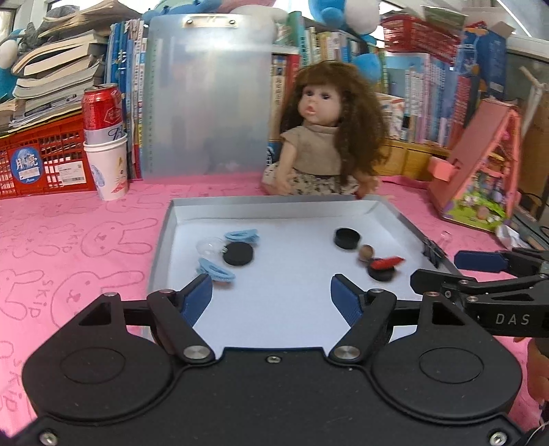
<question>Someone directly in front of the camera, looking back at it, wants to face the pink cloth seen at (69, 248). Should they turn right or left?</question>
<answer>Right.</answer>
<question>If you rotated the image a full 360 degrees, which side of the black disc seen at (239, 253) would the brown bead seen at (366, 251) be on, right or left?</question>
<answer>Right.</answer>
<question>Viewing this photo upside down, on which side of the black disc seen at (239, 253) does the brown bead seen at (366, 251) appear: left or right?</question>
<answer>Left.</answer>
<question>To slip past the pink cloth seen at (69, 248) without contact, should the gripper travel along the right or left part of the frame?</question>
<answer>Right.</answer>
